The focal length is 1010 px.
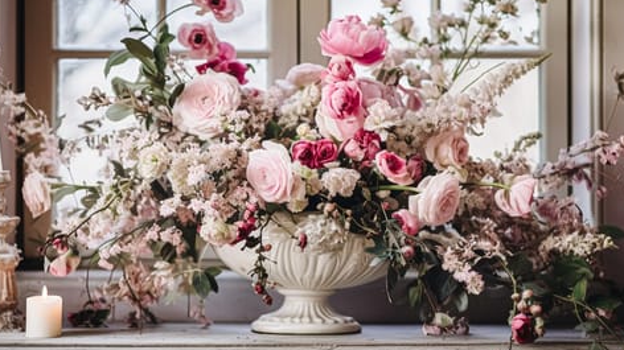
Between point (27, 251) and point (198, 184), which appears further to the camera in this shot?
point (27, 251)

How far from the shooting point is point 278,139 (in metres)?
1.94

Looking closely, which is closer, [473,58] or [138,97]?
[138,97]

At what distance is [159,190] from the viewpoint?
197 cm

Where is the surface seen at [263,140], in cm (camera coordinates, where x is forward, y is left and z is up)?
(195, 9, 7)

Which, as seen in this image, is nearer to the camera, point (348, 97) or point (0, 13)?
point (348, 97)

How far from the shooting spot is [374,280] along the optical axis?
2.12 m

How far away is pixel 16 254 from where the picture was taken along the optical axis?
197cm

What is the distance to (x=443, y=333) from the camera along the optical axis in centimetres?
197

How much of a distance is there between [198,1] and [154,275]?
21.0 inches

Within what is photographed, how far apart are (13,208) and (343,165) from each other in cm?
86

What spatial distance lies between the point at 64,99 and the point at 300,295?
787mm

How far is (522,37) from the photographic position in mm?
2392

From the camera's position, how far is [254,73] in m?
2.14

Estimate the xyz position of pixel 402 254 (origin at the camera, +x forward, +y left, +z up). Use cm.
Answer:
(176, -16, -14)

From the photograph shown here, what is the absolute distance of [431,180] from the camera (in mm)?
1768

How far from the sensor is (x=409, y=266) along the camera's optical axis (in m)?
1.95

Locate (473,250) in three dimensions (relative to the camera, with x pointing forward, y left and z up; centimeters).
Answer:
(197, -31, -15)

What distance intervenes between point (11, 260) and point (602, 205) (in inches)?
49.9

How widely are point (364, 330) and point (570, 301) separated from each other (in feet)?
1.40

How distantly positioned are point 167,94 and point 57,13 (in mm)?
576
